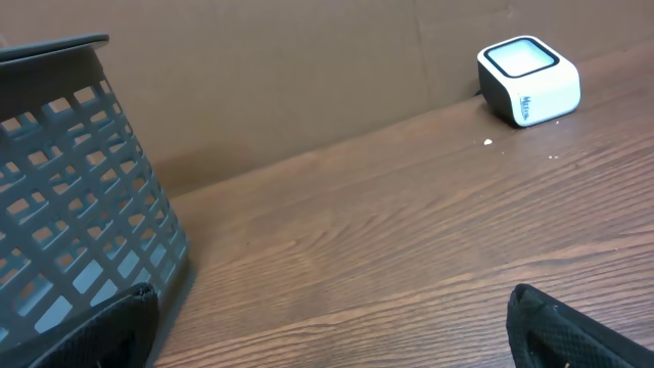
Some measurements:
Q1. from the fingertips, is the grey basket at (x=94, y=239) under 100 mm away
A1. No.

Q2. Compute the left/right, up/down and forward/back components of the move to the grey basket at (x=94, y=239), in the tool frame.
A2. Left 192 mm, down 86 mm, forward 150 mm.

